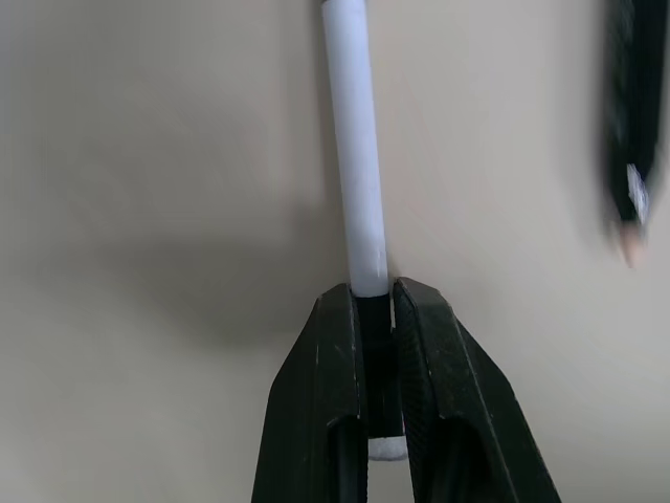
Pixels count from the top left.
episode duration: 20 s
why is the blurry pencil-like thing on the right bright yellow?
It isn't yellow, its body is dark, close to black.
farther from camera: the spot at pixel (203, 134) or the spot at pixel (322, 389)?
The spot at pixel (203, 134) is deeper.
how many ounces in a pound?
There are 16 ounces in a pound.
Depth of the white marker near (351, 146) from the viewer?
I'd estimate 86 millimeters.
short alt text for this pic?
Gripper holding a white and black stick-like object
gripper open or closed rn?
It's closed on a slim object, with the jaw tips nearly together.
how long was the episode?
The episode was 20 seconds long.
